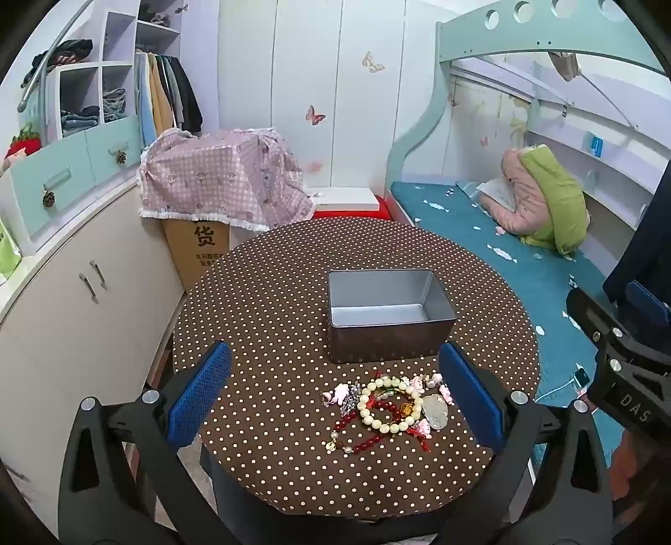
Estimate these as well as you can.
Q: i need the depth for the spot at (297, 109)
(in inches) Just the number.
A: 53.5
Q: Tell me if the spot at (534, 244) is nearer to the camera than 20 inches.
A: No.
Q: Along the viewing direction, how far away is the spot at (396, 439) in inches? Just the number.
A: 8.4
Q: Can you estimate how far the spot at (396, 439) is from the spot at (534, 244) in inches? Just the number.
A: 55.0
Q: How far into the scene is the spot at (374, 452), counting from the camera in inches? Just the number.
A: 8.0
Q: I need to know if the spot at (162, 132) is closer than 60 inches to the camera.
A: Yes.
